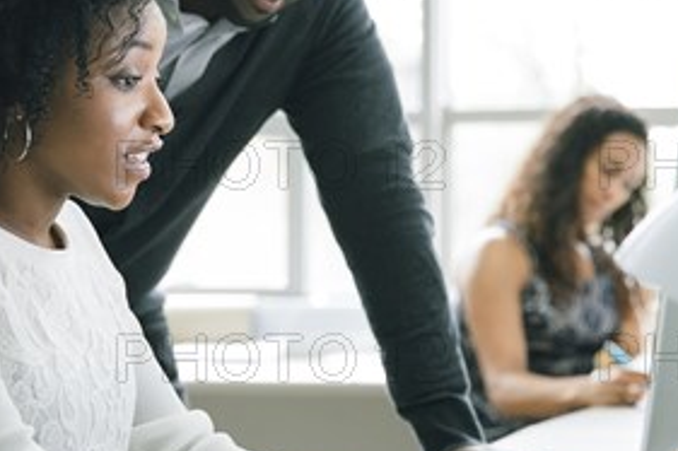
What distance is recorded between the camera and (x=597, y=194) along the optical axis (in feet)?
13.0

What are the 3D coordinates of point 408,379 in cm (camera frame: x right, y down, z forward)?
(8, 18, 222)

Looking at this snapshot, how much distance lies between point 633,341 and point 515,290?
0.28 metres

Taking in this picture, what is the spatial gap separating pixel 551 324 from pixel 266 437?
0.97 m

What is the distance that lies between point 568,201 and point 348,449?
90 centimetres

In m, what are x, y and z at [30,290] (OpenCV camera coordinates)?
(-0.25, 0.05, 1.55)

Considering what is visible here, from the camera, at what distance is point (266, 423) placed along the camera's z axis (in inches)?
177

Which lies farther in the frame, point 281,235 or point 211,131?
point 281,235

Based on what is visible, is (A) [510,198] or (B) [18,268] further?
(A) [510,198]

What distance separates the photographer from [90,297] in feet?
5.43

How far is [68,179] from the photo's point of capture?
161 centimetres

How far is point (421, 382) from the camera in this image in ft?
7.24

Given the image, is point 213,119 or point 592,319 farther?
point 592,319

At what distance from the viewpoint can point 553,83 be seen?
5856mm

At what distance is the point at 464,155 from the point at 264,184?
0.64 meters

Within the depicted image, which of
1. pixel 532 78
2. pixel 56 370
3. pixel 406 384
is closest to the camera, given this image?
pixel 56 370

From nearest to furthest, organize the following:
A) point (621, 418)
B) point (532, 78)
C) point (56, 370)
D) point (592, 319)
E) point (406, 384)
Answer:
point (56, 370) < point (406, 384) < point (621, 418) < point (592, 319) < point (532, 78)

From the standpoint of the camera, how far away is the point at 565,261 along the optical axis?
3.90 m

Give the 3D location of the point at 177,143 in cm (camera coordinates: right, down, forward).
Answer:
(-20, -10, 238)

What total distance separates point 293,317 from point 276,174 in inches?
19.6

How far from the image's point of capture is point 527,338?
3.82 metres

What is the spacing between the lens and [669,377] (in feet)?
4.45

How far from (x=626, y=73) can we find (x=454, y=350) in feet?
12.0
